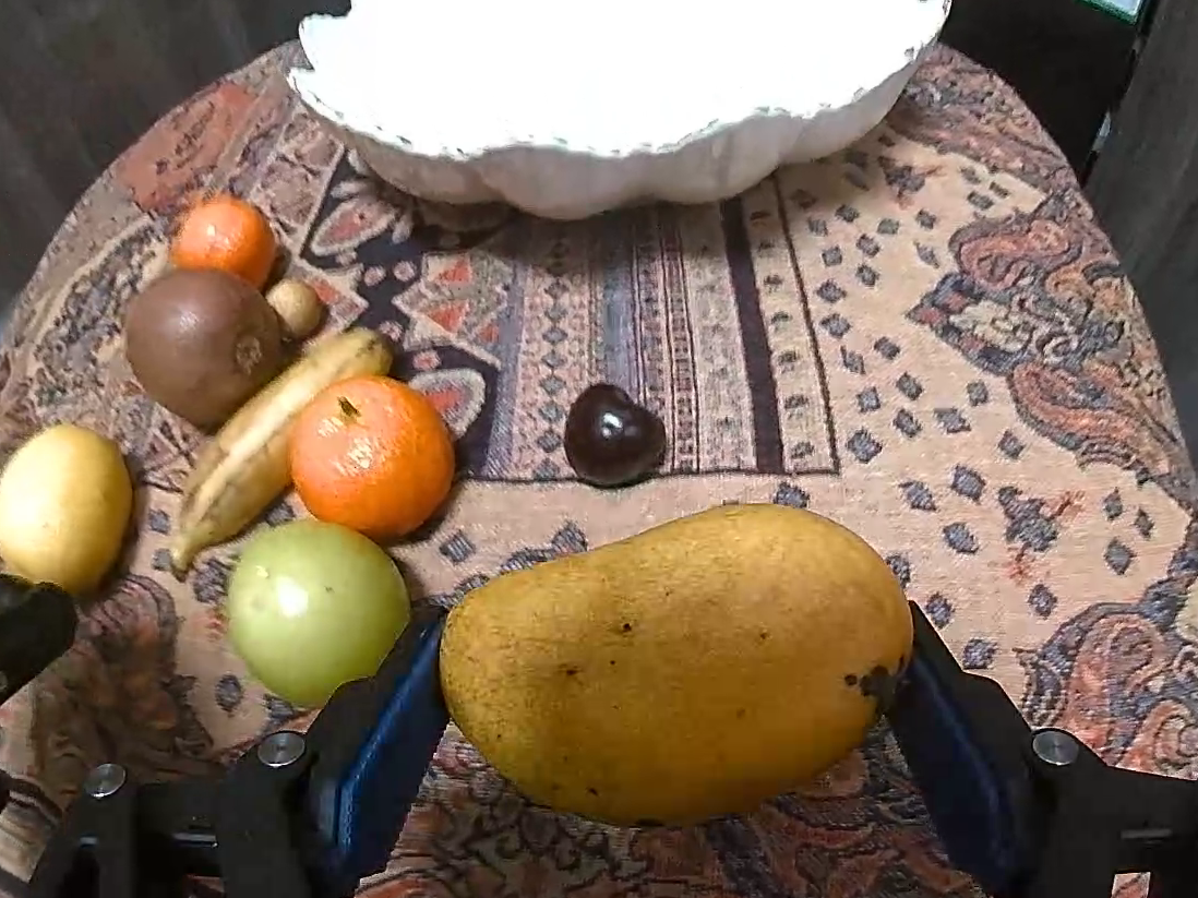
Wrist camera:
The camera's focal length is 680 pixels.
(1) Would someone who claims the brown kiwi-like fruit at (x=198, y=336) lies right of the image centre be mistaken? Format: JSON
Solution: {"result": "yes"}
(2) Which vertical line of a 3x3 composition grid lies farther from the green round fruit at (x=319, y=597): left or right? Format: JSON
Solution: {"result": "right"}
(3) Moving leftward in the image from the green round fruit at (x=319, y=597), is the gripper heading away from or toward the dark cherry-like fruit at (x=615, y=440)? Format: JSON
Solution: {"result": "away from"}
(4) Of the brown kiwi-like fruit at (x=198, y=336) or the dark cherry-like fruit at (x=615, y=440), which one would someone be wrong to call the one on the right in this photo? Format: JSON
Solution: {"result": "the brown kiwi-like fruit"}
